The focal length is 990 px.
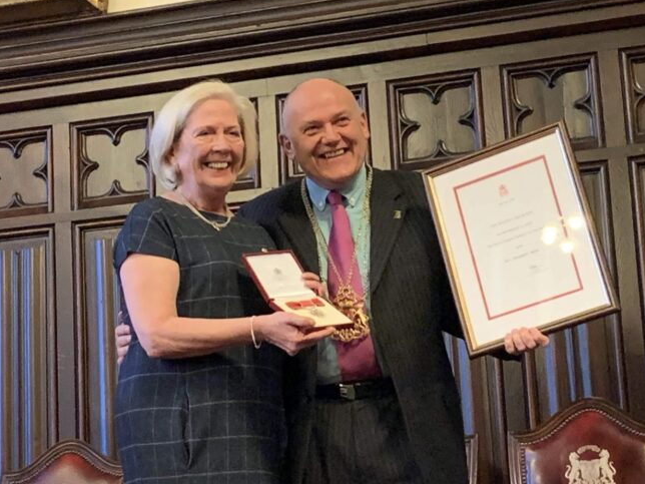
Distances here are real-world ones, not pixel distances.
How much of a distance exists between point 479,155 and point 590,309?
47cm

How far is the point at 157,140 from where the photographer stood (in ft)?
7.88

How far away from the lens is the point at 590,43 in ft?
12.3

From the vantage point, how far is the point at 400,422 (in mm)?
2331

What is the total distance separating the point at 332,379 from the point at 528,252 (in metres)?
0.57

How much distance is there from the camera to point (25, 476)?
3.59 meters

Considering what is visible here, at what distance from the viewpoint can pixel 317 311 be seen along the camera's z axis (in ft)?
6.90

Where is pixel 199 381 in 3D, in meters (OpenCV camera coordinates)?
(-0.27, 0.30, 2.14)

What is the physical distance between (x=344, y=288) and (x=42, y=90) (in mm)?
2276

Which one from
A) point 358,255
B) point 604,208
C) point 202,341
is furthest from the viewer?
point 604,208

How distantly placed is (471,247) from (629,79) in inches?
64.2

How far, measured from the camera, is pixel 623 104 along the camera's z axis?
146 inches

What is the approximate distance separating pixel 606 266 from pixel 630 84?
162 centimetres

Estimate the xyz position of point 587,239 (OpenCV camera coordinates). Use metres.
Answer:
(0.62, 0.00, 2.33)

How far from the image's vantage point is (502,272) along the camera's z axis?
2.40 metres

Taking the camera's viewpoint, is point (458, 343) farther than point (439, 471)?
Yes

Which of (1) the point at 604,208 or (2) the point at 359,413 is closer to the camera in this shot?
(2) the point at 359,413

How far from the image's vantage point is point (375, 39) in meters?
3.85

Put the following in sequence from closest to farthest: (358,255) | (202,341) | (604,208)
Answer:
(202,341) < (358,255) < (604,208)

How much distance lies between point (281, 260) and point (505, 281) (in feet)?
1.83

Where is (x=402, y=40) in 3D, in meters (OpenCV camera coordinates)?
(0.31, -0.78, 3.84)

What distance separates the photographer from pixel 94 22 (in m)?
4.02

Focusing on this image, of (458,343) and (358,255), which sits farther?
(458,343)
